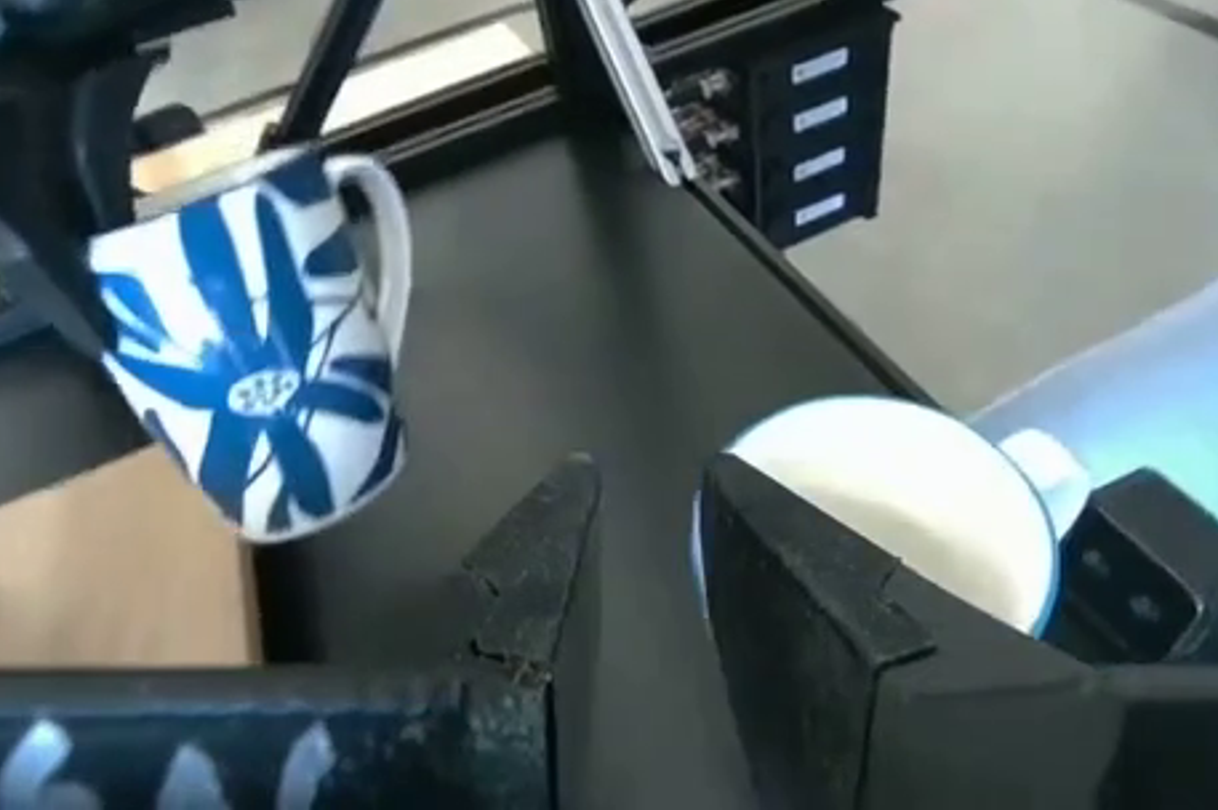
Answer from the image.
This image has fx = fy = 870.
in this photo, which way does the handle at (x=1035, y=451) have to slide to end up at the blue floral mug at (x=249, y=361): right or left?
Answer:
left
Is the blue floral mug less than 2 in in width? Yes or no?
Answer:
No
